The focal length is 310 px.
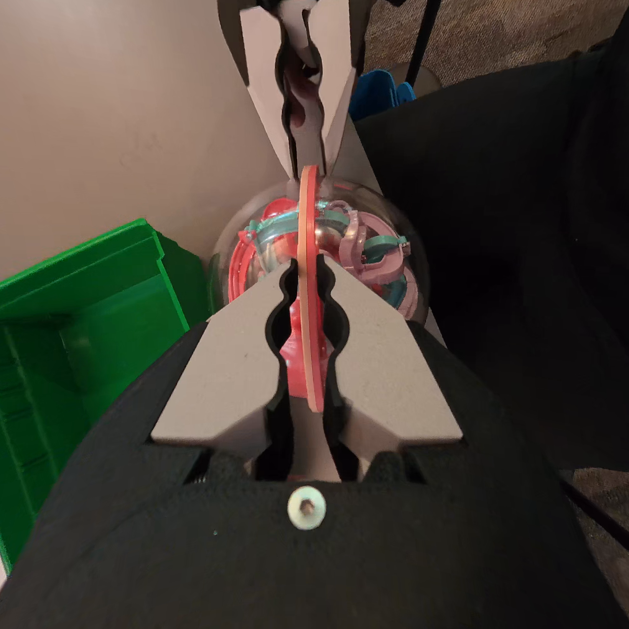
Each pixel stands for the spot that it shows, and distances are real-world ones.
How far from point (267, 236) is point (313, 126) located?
20.6 centimetres

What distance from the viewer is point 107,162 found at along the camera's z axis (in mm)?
333

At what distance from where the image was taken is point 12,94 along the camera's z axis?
1.116 ft

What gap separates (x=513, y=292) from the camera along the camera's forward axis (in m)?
0.355

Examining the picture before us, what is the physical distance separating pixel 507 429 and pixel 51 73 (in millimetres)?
532

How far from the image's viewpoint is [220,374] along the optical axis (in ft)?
0.256

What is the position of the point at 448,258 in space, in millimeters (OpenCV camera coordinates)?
(171, -73, 392)

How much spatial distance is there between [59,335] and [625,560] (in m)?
1.513

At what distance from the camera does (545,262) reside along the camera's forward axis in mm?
328

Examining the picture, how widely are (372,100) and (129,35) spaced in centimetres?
64.0

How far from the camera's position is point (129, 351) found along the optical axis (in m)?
0.339

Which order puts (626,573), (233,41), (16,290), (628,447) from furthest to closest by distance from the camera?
1. (626,573)
2. (628,447)
3. (16,290)
4. (233,41)

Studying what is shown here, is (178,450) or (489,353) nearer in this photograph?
(178,450)

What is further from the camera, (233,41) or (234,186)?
(234,186)

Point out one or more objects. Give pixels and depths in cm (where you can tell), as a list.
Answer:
- grey table [79,104]: 33.3 cm
- green bin [59,324]: 34.4 cm
- maze ball [370,244]: 17.0 cm
- red ring [307,237]

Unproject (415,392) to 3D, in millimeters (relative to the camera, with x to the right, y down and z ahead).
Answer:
(24, 18, 74)

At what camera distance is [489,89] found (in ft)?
1.151

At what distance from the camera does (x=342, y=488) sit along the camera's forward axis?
0.054 metres
